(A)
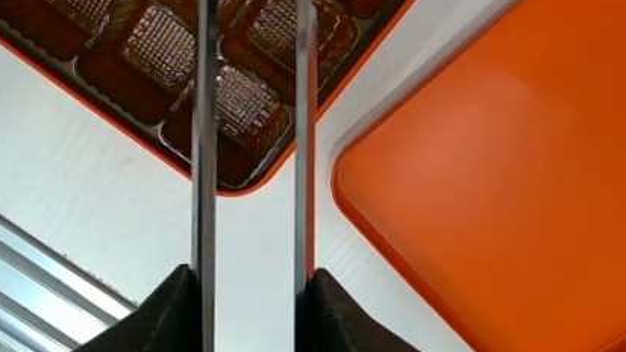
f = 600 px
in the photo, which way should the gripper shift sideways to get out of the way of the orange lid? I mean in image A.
left
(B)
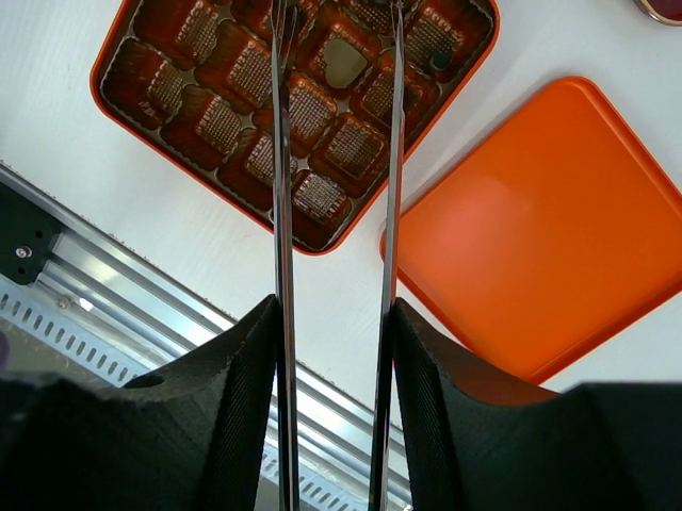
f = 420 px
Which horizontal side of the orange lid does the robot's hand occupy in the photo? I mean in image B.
left
